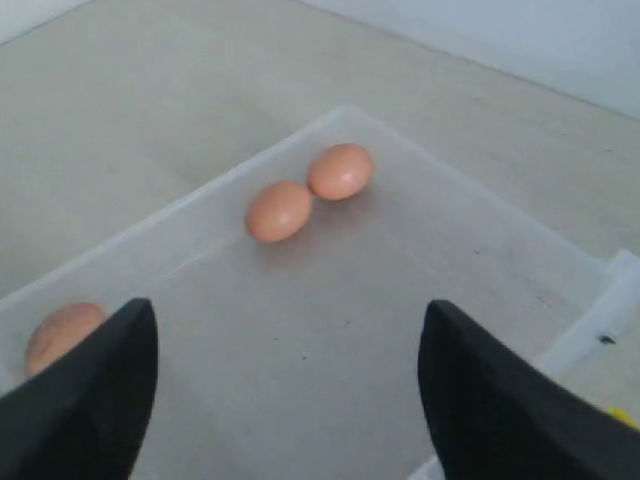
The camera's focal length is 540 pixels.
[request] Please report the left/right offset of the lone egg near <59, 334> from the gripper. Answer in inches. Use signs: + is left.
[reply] +5.7
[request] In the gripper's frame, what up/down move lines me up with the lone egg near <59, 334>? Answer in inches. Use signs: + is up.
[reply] -5.2
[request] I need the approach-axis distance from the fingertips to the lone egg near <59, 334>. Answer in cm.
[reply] 19.2
